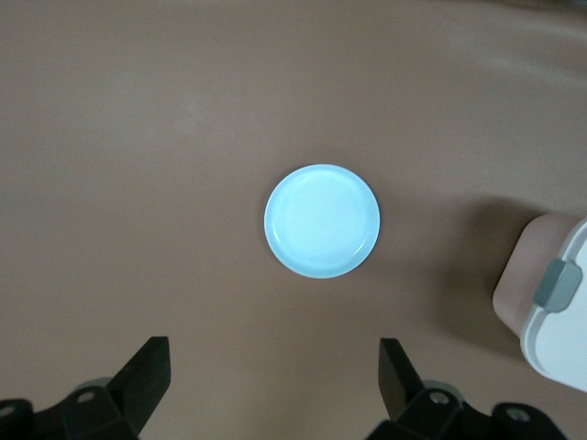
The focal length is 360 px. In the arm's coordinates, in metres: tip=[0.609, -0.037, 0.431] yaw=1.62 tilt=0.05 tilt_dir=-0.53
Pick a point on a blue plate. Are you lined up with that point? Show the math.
Blue plate: at (323, 210)
Going straight down, the gripper lands at: (298, 227)
Offset right in the image ≈ 0.041 m
Offset up in the image ≈ 0.027 m
Image right, in the arm's axes = (cos(yaw), sin(yaw)) = (cos(1.62), sin(1.62)) = (-0.049, 0.999)
Image up, in the arm's axes = (-sin(yaw), cos(yaw)) = (-0.999, -0.049)
Move = offset right × image right + offset up × image up = 0.041 × (-0.049, 0.999) + 0.027 × (-0.999, -0.049) = (-0.029, 0.040) m
New position = tip + move = (0.609, -0.037) + (-0.029, 0.040) = (0.580, 0.003) m
Length of the move = √((-0.029)² + 0.040²) = 0.049 m
Lined up (within 0.02 m)? 0.049 ≥ 0.02, so no
